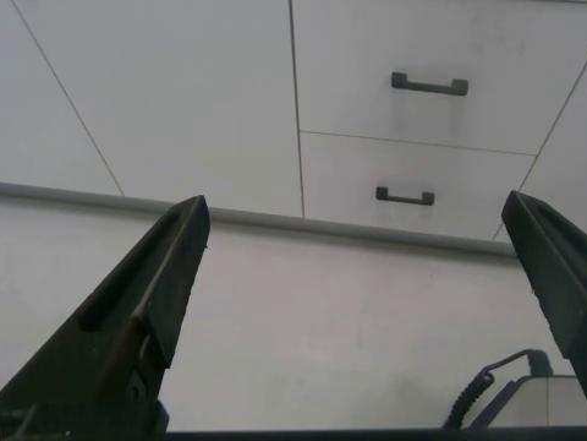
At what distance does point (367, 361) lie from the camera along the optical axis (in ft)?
2.456

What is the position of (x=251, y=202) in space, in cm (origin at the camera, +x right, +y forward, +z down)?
(-8.5, 84.1, -3.5)

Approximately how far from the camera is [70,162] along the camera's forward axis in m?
0.853

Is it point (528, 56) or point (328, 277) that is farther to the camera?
point (328, 277)

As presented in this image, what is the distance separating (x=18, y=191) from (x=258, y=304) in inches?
26.36

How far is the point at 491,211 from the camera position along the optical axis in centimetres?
72.2

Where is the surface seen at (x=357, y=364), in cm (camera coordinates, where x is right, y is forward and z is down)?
(12.0, 74.6, 26.9)

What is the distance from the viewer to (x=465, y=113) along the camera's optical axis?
58.6cm

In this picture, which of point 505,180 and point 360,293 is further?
point 360,293

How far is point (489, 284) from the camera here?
0.841 metres

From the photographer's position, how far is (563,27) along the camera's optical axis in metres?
0.472

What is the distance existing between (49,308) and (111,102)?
1.447 feet

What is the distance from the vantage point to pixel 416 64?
21.68 inches

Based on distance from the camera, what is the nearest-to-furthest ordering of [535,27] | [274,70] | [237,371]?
[535,27], [274,70], [237,371]

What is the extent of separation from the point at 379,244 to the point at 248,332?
349 millimetres

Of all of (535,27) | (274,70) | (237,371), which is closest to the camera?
(535,27)

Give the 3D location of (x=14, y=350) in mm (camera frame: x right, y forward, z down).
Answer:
(-520, 796, 244)

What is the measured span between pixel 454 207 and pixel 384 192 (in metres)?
0.136

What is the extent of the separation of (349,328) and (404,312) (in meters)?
0.119

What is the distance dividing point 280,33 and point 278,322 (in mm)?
520

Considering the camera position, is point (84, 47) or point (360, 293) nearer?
point (84, 47)

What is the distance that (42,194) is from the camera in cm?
102.2

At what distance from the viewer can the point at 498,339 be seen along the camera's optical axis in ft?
2.502
